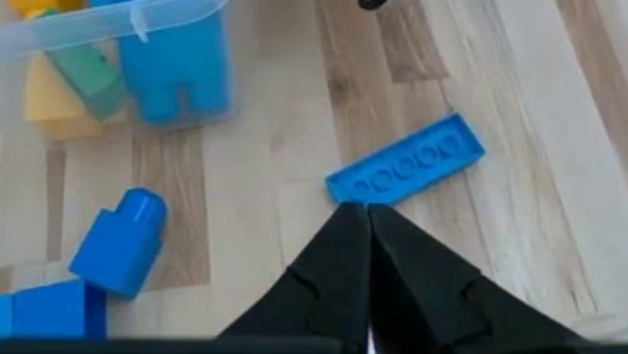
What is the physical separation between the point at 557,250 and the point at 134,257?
0.808 ft

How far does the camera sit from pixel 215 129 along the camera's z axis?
372 mm

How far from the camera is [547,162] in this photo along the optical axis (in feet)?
1.181

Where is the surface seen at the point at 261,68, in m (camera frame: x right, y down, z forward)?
(-0.037, -0.076, 0.388)

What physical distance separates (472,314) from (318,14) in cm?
36.3

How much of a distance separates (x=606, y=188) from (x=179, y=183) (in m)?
0.269

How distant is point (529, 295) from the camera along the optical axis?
1.089 ft

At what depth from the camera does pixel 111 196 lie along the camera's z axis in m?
0.358

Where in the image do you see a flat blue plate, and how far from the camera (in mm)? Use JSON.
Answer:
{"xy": [405, 162], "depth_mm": 351}

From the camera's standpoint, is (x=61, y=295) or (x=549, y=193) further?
(x=549, y=193)

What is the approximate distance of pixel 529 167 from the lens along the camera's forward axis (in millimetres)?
359

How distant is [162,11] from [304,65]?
14.4cm

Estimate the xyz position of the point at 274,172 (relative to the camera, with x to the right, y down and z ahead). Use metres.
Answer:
(-0.025, -0.003, 0.361)

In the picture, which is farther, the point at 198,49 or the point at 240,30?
the point at 240,30

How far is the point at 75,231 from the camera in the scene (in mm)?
350

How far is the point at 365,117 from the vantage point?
37.4 centimetres

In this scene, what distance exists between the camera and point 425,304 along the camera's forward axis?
68 mm
